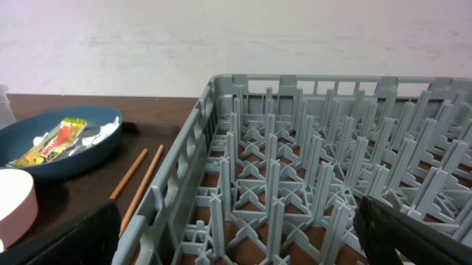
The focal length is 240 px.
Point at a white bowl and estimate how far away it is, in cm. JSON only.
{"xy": [18, 217], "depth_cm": 26.0}
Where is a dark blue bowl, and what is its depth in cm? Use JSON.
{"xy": [18, 135], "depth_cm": 41.1}
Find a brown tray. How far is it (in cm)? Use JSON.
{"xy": [68, 198], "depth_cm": 32.7}
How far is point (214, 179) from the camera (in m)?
0.354
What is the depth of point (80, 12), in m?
0.551
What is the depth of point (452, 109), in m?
0.397
